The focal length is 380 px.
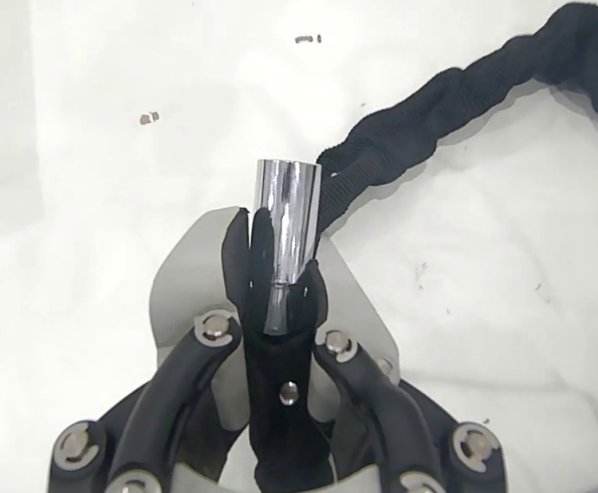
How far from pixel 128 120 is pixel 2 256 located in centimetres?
8.5

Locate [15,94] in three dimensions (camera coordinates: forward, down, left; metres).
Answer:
(0.186, -0.079, 0.148)

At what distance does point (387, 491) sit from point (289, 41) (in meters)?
0.172

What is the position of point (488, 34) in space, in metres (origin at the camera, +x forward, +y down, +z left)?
(0.158, -0.088, -0.079)

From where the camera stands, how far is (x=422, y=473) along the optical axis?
0.065 m

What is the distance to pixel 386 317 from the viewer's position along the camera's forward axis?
5.44 inches

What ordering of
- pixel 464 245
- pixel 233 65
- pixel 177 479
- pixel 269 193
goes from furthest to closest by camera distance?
pixel 233 65 → pixel 464 245 → pixel 269 193 → pixel 177 479

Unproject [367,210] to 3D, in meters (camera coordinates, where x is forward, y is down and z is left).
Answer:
(0.148, -0.014, -0.026)

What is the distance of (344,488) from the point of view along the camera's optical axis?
6.2cm

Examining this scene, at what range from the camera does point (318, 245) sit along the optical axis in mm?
120

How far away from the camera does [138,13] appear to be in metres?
0.186

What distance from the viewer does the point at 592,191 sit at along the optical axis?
0.139 m

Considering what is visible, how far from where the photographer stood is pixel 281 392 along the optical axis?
103mm

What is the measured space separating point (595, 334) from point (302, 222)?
10.6cm

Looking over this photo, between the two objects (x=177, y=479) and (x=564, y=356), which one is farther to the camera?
(x=564, y=356)

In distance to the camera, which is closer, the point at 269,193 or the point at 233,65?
the point at 269,193

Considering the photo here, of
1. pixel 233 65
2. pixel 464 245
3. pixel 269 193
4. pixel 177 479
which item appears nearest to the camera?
pixel 177 479

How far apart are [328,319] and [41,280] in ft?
0.448

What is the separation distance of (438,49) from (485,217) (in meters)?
0.075

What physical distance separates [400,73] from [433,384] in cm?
12.3

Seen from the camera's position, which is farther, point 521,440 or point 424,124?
point 424,124

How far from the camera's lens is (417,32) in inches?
6.41

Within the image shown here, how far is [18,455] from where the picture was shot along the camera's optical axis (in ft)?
0.470
